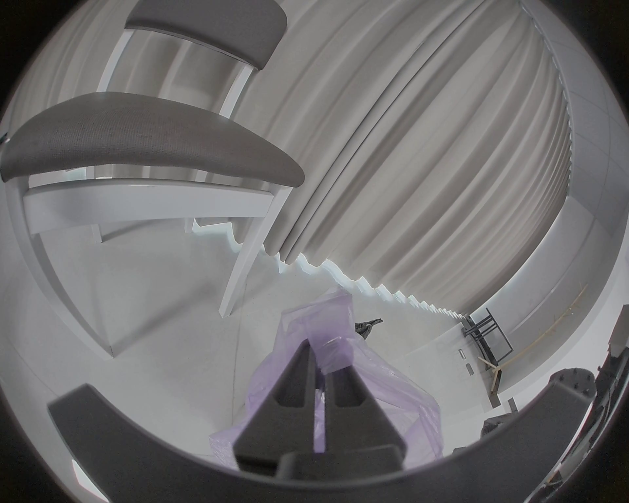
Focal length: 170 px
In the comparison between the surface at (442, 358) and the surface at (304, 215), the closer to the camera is the surface at (304, 215).
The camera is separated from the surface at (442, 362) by 85 centimeters.
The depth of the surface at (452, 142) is 51 centimeters.
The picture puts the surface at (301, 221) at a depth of 64 centimeters.
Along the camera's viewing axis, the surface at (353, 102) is 40 centimeters out.
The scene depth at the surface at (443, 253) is 89 centimeters.
